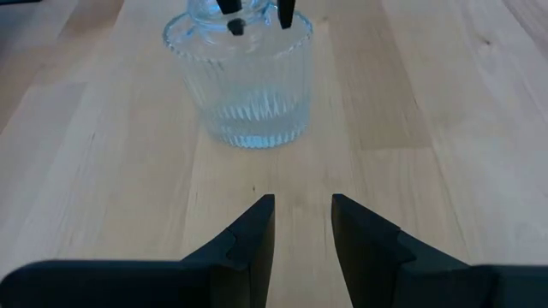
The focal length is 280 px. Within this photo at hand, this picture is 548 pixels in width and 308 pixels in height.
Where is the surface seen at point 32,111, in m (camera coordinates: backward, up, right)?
(-0.198, 0.033, -0.176)

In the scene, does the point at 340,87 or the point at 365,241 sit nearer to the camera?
the point at 365,241

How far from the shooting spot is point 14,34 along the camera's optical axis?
0.807 feet

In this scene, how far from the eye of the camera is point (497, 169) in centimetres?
15.1

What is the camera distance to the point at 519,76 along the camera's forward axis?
182mm

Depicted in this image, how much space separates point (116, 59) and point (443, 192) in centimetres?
24.8

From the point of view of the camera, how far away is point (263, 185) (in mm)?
156

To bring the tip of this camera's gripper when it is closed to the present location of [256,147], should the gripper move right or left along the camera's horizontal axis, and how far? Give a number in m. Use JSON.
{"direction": "left", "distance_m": 0.022}

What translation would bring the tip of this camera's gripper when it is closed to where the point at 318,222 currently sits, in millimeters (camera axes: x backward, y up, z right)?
(-34, -15, 12)

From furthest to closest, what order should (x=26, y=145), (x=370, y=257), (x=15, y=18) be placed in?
(x=15, y=18) → (x=26, y=145) → (x=370, y=257)

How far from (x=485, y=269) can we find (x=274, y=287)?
0.107 metres

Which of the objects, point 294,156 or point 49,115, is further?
point 49,115

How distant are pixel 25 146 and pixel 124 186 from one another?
0.276 ft

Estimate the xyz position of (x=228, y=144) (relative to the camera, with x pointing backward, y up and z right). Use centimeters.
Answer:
(-17.2, 0.8, -3.0)

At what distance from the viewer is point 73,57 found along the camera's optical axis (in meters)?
0.225

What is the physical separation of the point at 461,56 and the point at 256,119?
0.513ft

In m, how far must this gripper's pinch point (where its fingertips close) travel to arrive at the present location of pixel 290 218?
0.039

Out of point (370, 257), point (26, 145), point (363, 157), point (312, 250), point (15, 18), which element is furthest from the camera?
point (15, 18)

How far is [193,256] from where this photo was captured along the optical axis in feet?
0.199

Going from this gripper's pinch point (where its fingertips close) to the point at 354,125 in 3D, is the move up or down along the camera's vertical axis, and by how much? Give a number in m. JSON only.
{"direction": "up", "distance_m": 0.039}

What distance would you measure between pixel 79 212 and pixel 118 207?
23 mm

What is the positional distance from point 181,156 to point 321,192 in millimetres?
87

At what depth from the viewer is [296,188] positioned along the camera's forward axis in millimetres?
154

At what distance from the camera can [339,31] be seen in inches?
8.56

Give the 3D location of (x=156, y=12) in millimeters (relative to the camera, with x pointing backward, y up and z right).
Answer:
(-248, 131, -108)

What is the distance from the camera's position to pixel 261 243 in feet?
0.229

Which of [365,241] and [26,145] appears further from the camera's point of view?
[26,145]
